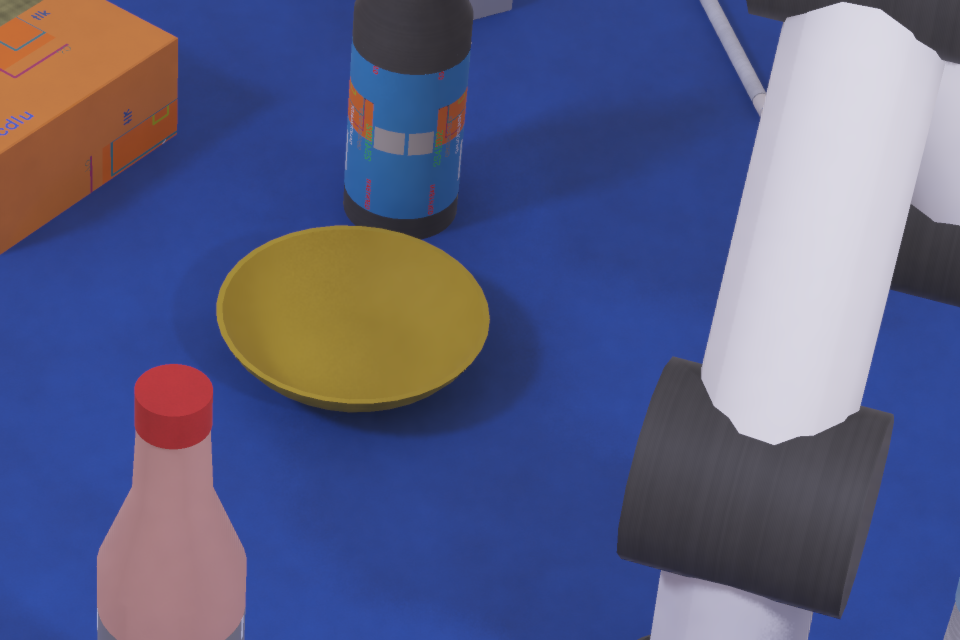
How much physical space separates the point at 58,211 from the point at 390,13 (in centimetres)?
21.4

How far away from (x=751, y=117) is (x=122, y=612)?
627 millimetres

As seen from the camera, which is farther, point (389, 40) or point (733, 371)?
point (389, 40)

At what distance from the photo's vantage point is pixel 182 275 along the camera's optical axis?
1.597 metres

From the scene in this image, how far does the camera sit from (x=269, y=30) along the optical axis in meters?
1.766

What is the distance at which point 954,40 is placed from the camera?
3.880ft

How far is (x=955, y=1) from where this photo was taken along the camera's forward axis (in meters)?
1.169

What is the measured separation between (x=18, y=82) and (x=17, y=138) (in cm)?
4.7

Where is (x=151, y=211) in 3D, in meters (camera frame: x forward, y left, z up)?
(1.635, 0.173, 0.057)

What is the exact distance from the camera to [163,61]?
1642 millimetres

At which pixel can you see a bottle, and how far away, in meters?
(172, 525), 1.211 meters

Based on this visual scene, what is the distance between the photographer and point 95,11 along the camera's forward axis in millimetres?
1656

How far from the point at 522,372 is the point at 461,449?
0.066 m

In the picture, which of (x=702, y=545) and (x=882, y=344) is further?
(x=882, y=344)

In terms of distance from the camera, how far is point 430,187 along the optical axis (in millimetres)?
1612

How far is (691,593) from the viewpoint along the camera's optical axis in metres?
1.264

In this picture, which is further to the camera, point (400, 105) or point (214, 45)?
point (214, 45)

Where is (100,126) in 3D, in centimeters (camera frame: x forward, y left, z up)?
(162.1, 19.8, 10.1)
